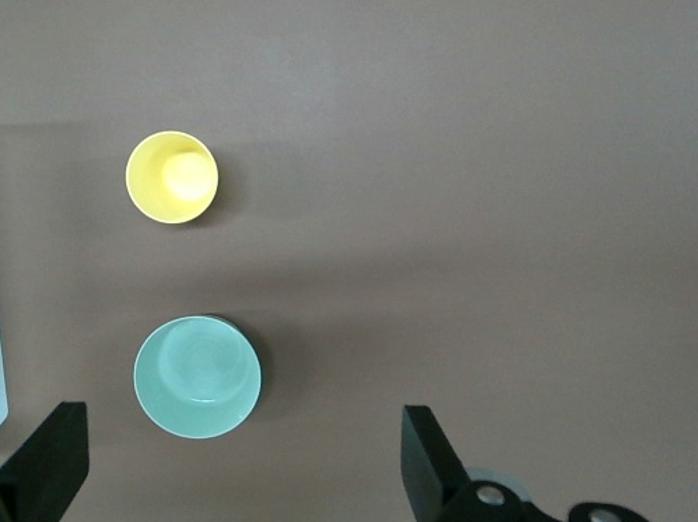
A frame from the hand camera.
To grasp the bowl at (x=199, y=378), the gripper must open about 12 centimeters.
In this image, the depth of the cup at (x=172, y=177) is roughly 52 centimeters.
